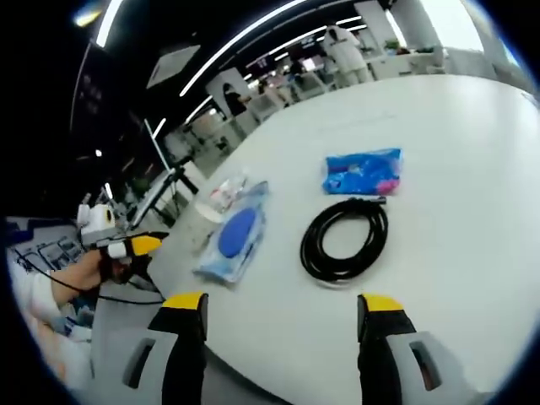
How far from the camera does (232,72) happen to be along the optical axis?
3.721m

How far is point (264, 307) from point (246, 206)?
0.213 m

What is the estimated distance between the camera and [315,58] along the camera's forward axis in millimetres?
2283

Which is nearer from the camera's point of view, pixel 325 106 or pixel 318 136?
pixel 318 136

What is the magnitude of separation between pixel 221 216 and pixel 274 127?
0.591 metres

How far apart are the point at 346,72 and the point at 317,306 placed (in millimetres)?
2873

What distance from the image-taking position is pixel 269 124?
901 millimetres

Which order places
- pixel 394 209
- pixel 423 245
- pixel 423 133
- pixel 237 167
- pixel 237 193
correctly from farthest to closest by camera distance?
1. pixel 237 167
2. pixel 237 193
3. pixel 423 133
4. pixel 394 209
5. pixel 423 245

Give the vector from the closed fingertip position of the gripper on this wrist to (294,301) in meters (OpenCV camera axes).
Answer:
(0.006, 0.049, 0.056)

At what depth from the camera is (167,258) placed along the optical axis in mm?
439

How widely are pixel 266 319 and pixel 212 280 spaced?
0.457 feet

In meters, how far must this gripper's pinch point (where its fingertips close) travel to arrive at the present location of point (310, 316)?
0.069

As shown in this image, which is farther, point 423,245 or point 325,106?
point 325,106

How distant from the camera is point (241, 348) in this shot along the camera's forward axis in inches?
6.45

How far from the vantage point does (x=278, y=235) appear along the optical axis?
0.272 metres

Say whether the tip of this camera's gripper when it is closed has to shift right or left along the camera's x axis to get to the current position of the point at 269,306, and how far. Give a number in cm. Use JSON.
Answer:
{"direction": "left", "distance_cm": 2.3}

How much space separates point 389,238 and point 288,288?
131 millimetres

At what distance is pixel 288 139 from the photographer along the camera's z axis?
1.831 ft

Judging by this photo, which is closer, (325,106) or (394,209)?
(394,209)

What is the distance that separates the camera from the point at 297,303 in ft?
0.590

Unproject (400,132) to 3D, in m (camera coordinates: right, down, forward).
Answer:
(0.255, -0.162, 0.285)

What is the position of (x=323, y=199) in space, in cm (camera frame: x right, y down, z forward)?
(7.0, -1.7, 27.6)

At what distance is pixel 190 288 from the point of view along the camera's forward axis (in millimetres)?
292

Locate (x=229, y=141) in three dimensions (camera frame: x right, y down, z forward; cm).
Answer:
(-123.1, -169.6, 405.2)

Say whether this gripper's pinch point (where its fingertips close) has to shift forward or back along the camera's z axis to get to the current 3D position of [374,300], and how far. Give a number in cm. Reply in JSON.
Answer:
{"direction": "back", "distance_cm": 4.4}

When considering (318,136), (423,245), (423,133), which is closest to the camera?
(423,245)

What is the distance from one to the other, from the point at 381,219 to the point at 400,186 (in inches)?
3.12
